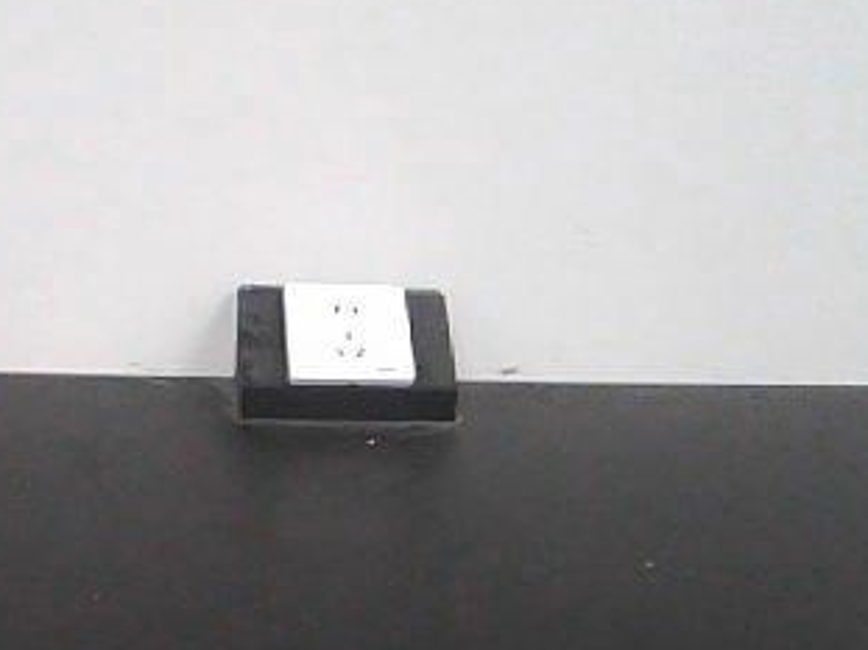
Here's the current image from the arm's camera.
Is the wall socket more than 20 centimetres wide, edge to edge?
nope

